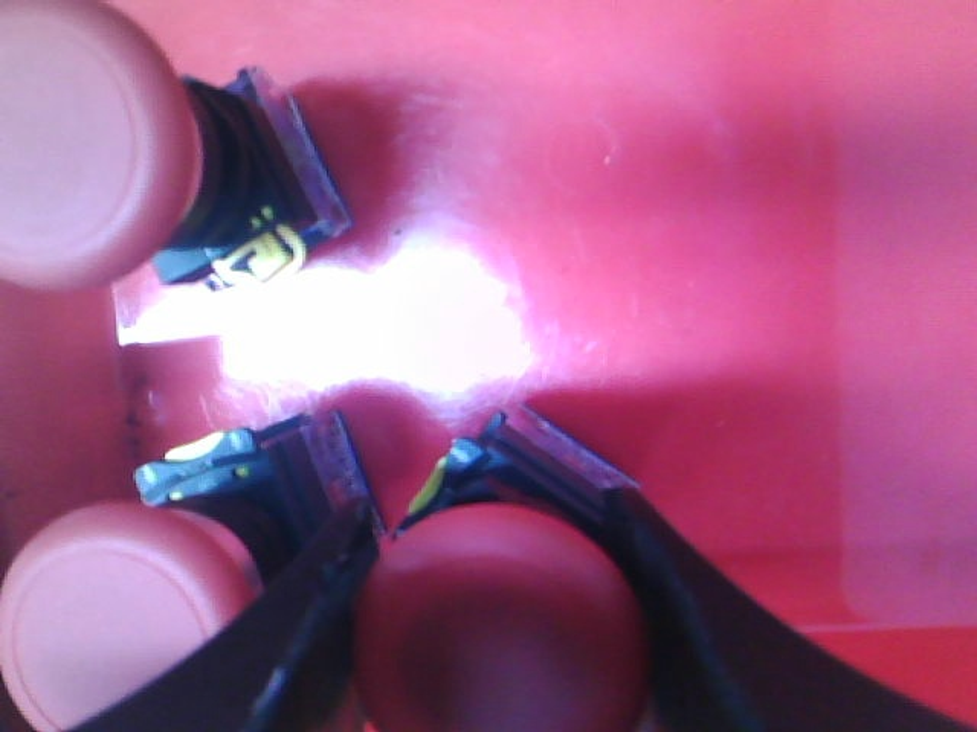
hand lined up w/ the red tray seen at <731, 229> to within 3.8 cm?
Answer: no
Forward distance along the gripper's pointing direction, fingertips to the red tray seen at <731, 229>?
Answer: 6.5 cm
Hey, is the red button seen at <501, 619> within 7 cm of your fingertips right now?
Answer: yes
